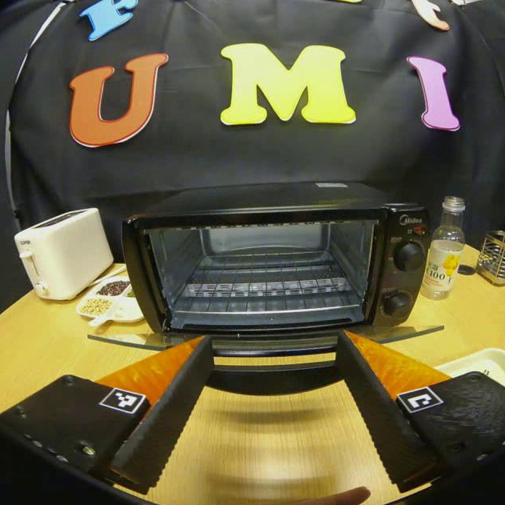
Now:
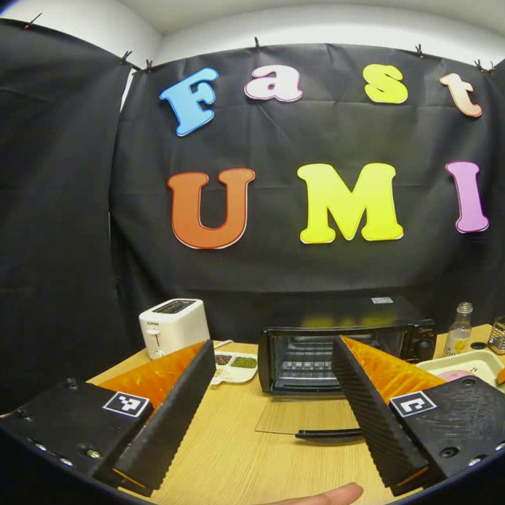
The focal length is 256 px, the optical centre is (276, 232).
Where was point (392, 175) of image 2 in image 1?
[341, 58]
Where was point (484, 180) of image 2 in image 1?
[452, 83]
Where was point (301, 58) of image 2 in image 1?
out of view
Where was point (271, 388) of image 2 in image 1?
[165, 328]
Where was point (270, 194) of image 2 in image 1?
[185, 76]
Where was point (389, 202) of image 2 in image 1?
[337, 84]
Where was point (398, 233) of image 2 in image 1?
[349, 117]
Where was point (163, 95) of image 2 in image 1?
[84, 13]
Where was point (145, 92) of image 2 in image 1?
[67, 16]
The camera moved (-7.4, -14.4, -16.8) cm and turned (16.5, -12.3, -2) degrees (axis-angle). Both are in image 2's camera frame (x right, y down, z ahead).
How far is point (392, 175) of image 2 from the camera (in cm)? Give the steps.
Match in image 1: (341, 58)
Lens distortion: too large to triangulate
Estimated depth ~ 75.7 cm
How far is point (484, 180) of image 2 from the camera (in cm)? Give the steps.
Match in image 1: (452, 83)
Lens distortion: too large to triangulate
Estimated depth ~ 68.8 cm
